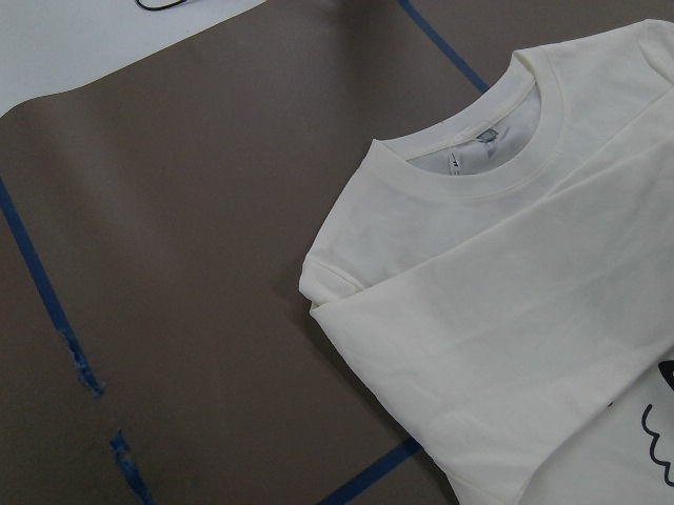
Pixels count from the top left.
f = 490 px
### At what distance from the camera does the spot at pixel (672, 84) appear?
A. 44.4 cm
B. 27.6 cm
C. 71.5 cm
A.

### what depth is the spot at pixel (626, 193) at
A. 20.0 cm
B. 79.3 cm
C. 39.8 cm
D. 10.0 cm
C.

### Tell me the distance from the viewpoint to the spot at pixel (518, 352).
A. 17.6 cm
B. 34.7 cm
B.

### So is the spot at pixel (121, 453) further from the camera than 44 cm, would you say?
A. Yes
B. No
B.

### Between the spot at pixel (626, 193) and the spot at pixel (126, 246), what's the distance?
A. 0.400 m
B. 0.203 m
A.

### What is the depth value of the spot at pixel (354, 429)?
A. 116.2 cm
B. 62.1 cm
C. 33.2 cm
C.

